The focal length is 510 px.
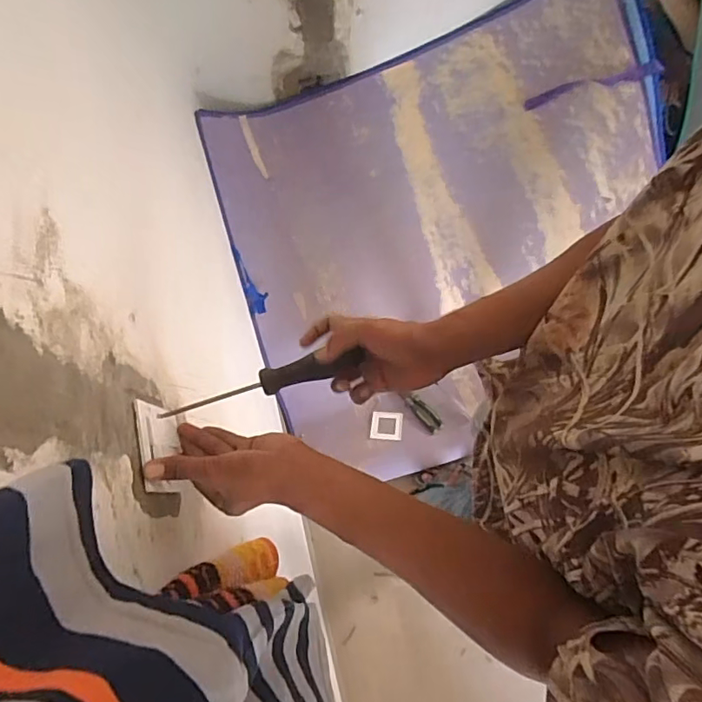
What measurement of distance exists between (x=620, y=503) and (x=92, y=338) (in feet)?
1.291

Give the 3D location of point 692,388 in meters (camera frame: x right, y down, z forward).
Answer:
(0.169, 0.019, 0.255)

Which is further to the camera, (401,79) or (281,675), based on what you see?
(401,79)

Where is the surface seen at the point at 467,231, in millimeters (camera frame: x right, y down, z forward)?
(330, -337, 1452)

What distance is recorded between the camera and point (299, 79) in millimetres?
1387

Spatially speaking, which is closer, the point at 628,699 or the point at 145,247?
the point at 628,699

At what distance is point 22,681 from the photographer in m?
0.178

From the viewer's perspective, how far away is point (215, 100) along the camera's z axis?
1353 mm

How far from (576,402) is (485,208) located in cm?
114.5

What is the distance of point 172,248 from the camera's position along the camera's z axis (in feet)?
4.962

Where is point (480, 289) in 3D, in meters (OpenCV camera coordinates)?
(0.374, -0.178, 1.494)

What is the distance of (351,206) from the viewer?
1.479 meters

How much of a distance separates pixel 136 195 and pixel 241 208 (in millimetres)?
299

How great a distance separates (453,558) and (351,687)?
111.2 cm

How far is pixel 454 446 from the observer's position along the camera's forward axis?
1421 millimetres

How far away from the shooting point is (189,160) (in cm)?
143.2

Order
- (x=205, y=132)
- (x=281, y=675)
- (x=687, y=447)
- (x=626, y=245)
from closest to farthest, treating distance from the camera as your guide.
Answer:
(x=687, y=447) → (x=626, y=245) → (x=281, y=675) → (x=205, y=132)

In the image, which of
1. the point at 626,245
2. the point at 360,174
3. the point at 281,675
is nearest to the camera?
the point at 626,245

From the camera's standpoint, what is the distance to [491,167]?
141.7 centimetres

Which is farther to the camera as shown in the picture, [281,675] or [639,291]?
[281,675]

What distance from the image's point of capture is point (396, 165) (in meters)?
1.449

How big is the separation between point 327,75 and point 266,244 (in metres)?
0.492

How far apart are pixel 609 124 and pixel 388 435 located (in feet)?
3.153
